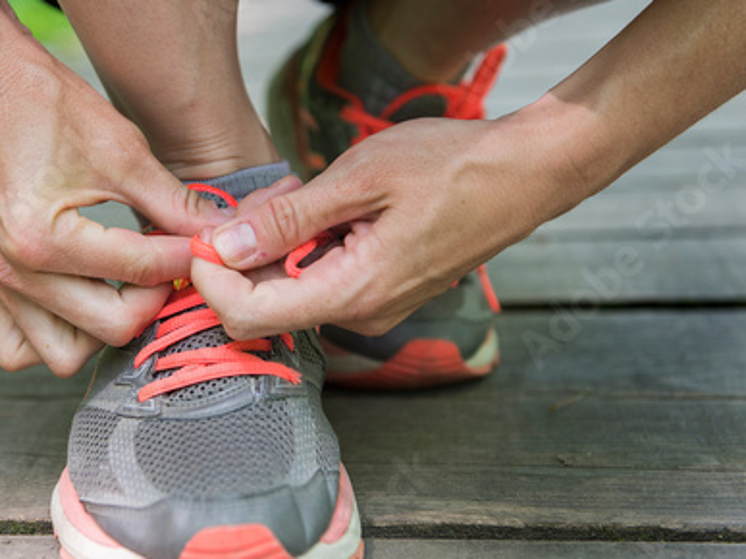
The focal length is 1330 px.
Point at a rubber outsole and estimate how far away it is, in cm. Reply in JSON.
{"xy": [211, 554], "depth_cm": 43.0}
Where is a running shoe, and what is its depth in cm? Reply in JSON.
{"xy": [205, 463], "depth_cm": 46.3}
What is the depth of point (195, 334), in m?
0.50
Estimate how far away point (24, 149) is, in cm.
48.2
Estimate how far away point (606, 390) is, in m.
0.60
